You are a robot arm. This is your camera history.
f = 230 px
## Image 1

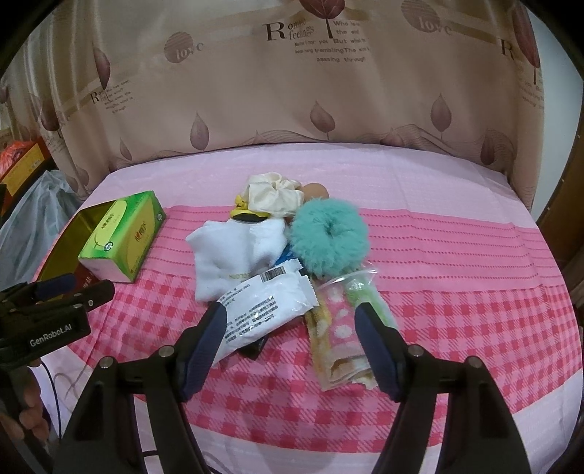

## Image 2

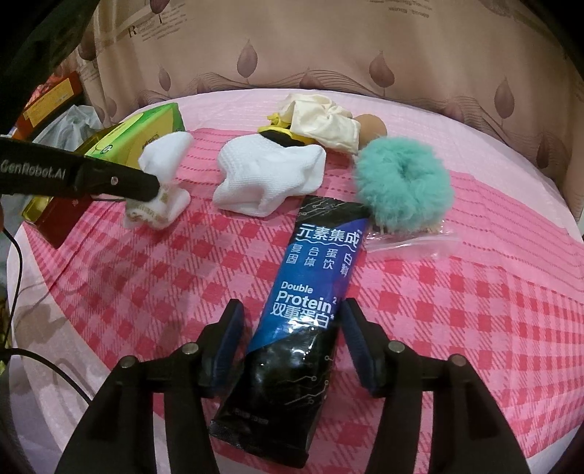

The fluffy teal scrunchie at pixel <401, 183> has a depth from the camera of 0.127 m.
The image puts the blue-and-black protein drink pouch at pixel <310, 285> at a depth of 0.120 m.
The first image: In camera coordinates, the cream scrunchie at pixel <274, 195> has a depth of 0.248 m.
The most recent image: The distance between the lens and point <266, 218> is 0.163 m.
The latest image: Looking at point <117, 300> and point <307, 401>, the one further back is point <117, 300>.
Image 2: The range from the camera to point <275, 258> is 0.143 m.
